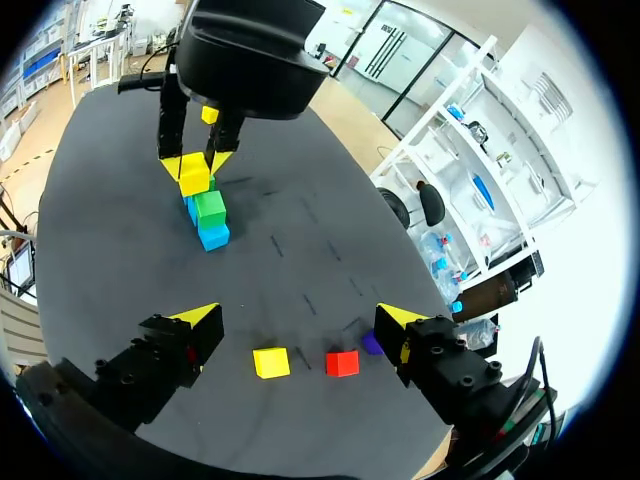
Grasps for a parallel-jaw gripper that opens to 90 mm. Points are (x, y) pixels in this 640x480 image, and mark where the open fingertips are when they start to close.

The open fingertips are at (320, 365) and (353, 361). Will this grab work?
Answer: Yes

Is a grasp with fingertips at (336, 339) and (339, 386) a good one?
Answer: Yes

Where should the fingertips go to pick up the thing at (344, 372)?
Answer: [[315, 380], [356, 346]]

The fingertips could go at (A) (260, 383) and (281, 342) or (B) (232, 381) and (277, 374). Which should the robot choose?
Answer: A

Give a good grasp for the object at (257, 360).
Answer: [[245, 363], [289, 358]]

